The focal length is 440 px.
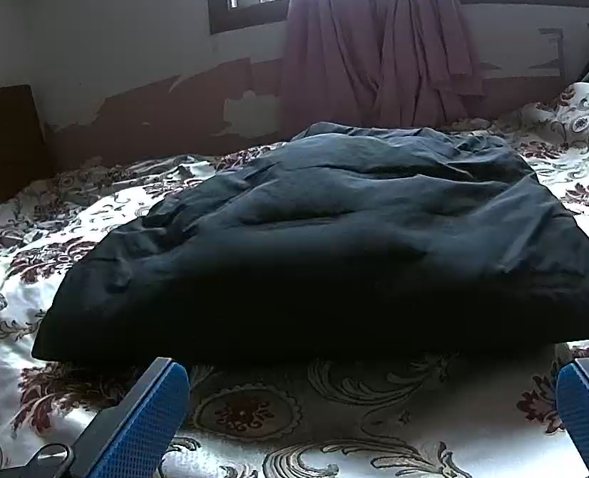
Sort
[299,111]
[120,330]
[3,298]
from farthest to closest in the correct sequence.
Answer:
[299,111]
[3,298]
[120,330]

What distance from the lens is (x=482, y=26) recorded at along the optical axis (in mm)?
1243

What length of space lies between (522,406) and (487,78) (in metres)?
1.331

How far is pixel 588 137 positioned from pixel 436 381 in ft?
3.293

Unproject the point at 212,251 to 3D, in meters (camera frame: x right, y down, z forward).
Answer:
(-0.062, 0.010, 0.331)

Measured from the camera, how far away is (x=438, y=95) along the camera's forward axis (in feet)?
4.266

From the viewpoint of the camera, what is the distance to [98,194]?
131.3 cm

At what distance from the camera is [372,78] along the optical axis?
133.1cm

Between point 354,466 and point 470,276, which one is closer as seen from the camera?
point 354,466

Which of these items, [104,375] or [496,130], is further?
[496,130]

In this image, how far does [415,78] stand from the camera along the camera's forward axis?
4.250 feet

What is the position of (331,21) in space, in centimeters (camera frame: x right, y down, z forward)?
(9.8, -70.1, 129.1)

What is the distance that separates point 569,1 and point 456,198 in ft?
4.499

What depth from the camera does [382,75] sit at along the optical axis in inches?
51.82

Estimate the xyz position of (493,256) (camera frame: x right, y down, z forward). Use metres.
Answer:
(0.141, 0.013, 0.291)

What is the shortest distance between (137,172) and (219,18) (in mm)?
612

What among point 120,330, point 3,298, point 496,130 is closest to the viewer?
point 120,330

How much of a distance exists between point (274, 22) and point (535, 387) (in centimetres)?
143.2

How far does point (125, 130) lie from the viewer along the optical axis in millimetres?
1613

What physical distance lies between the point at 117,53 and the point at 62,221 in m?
0.721

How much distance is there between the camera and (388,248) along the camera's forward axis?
29.9 centimetres

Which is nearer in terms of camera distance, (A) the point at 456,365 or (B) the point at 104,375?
(A) the point at 456,365

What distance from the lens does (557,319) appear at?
0.263 meters
